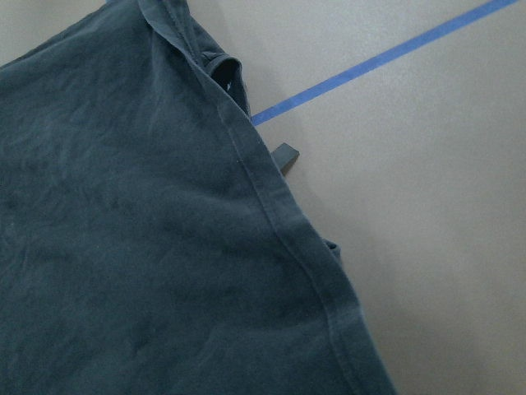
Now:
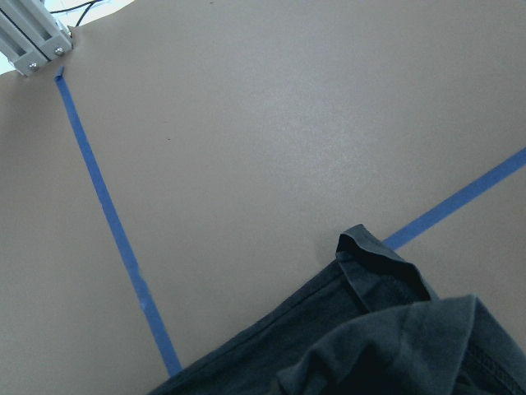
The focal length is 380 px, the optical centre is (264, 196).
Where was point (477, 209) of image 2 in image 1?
[412, 57]
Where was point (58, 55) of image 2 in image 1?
out of view
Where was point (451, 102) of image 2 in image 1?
out of view
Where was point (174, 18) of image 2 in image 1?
out of view
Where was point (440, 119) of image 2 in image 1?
out of view
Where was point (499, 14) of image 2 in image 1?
out of view
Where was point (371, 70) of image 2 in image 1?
out of view
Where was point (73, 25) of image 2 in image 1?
out of view
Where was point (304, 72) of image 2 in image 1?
out of view
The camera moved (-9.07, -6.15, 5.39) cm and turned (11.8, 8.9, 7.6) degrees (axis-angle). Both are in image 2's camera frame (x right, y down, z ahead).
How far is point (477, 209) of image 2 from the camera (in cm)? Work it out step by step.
Same point in image 1: (412, 57)
Lens distortion: small
Corrected for the turn = (412, 57) rotated by (-11.8, -8.9, -7.6) degrees = (329, 132)
Disparity in x = 329 - 477 = -148 px
Pixels from centre = 329 - 264 = 65 px
Depth = (focal length * move right - pixels from centre * move ahead) / disparity = (380 * (-9.07) - 65 * 5.39) / (-148) = (-3446.6 - 350.35) / (-148) = -3796.95 / (-148) = 25.7 cm
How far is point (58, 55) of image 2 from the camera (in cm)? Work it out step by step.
Same point in image 1: out of view, so can't triangulate
Depth ≈ 42.5 cm
